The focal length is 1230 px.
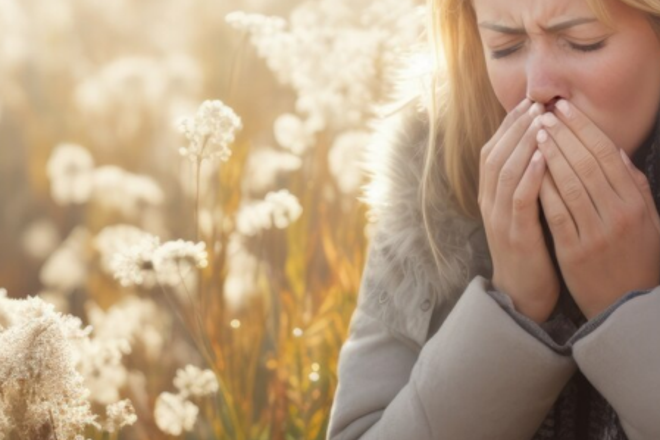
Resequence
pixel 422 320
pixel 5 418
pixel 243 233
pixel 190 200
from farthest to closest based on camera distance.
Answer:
pixel 190 200 > pixel 243 233 > pixel 422 320 > pixel 5 418

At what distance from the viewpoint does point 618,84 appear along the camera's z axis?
2151mm

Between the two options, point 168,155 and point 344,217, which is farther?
point 168,155

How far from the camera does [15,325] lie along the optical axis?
184 centimetres

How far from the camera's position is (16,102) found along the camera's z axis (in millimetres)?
5424

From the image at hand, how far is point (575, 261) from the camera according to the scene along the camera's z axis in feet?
6.87

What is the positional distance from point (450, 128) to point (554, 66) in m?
0.33

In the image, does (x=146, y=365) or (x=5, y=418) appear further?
(x=146, y=365)

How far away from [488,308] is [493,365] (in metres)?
0.10

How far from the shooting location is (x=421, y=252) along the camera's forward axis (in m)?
2.36

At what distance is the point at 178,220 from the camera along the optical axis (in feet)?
15.3

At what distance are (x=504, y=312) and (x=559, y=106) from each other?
1.17 feet

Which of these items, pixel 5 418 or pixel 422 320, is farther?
pixel 422 320

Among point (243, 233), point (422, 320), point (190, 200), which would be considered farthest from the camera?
point (190, 200)

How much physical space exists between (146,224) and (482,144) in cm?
219

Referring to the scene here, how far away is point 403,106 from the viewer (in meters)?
2.57

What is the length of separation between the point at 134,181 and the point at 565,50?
1908mm

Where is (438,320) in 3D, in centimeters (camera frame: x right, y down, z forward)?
(21, 19, 239)

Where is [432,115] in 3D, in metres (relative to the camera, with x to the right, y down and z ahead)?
(0.20, -0.21, 2.46)

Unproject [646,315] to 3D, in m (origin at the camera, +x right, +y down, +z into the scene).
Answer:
(0.50, 0.15, 1.98)

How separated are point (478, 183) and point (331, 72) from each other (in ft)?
2.49

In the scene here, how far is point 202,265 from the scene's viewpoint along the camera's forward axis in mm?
2476

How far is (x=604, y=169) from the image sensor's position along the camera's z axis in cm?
209
